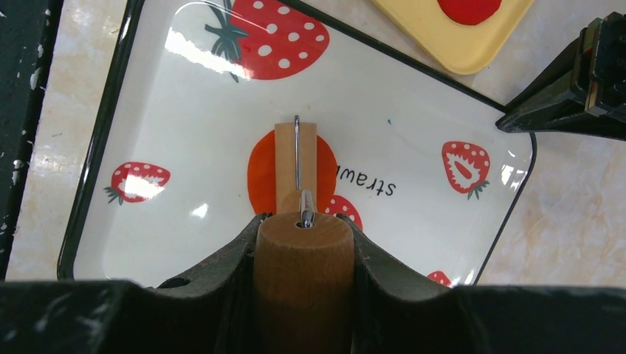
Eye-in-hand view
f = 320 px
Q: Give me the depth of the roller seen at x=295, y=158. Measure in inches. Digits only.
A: 8.6
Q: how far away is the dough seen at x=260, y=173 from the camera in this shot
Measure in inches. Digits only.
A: 10.0
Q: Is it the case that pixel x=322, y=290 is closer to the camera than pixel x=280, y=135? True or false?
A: true
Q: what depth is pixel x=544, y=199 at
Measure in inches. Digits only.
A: 13.3
